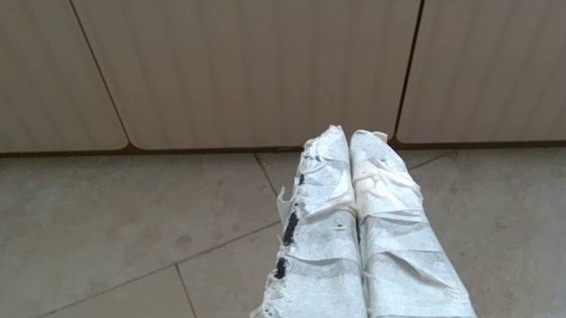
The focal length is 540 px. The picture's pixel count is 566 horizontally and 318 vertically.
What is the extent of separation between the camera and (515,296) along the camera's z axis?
0.775 m

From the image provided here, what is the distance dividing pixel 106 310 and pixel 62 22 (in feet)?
1.317

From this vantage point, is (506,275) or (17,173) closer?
(506,275)

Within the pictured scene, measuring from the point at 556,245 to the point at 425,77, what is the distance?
34.0 cm

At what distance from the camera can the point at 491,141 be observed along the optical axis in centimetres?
94.9

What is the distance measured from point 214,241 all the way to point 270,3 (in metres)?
0.377

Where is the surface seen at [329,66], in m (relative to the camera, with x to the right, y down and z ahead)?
(0.066, -0.127, 0.758)

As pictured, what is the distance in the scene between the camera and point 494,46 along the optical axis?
0.727 meters

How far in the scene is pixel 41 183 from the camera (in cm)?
92.8

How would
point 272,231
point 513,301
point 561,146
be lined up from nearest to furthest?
point 513,301, point 272,231, point 561,146

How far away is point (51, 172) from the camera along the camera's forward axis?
942 mm

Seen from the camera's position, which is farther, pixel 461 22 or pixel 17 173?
pixel 17 173

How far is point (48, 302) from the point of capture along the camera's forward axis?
0.796 meters

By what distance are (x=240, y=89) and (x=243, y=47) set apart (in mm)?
81

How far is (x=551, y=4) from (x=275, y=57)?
0.358 metres

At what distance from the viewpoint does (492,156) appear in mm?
937

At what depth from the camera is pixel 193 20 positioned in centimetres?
69.4

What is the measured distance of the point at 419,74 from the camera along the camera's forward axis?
0.770 m

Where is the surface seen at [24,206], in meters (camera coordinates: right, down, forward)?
(-0.423, 0.079, 0.903)

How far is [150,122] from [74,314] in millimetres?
304

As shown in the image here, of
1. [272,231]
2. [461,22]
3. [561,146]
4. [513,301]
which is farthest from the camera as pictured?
[561,146]

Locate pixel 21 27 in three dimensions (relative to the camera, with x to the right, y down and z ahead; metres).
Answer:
(-0.326, -0.164, 0.699)

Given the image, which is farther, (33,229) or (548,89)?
(33,229)
